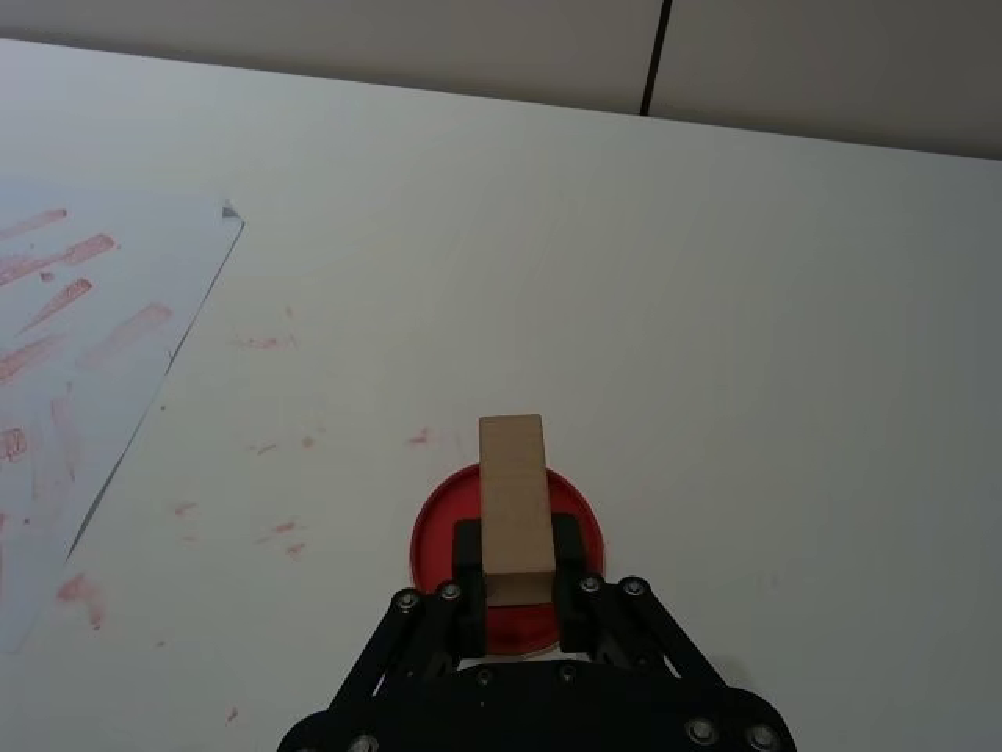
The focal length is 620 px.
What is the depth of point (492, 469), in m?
0.168
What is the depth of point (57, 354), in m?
0.259
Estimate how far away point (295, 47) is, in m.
0.358
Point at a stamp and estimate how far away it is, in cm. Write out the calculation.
Position in the image: (512, 508)
Edges: (511, 416), (520, 604)
Apparent span = √((520 − 511)² + (604 − 416)²) = 188 px
Physical span ≈ 5.0 cm
Depth = focal length × physical span ÷ apparent span = 620 × 5.0 ÷ 188 = 16.5 cm
